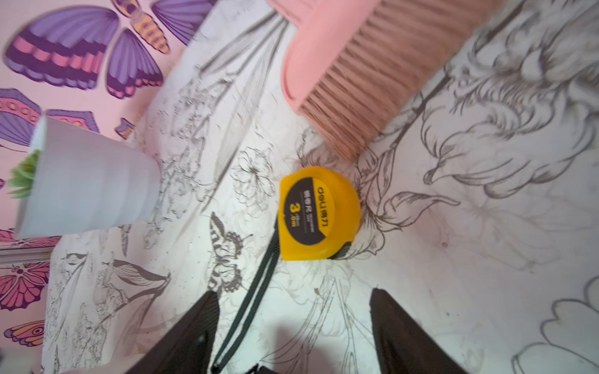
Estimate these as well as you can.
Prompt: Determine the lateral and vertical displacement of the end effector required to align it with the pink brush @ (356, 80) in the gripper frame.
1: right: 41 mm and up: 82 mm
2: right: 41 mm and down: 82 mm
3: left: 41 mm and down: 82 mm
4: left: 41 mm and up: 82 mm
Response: 1

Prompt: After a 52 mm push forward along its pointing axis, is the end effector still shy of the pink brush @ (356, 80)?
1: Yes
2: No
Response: 1

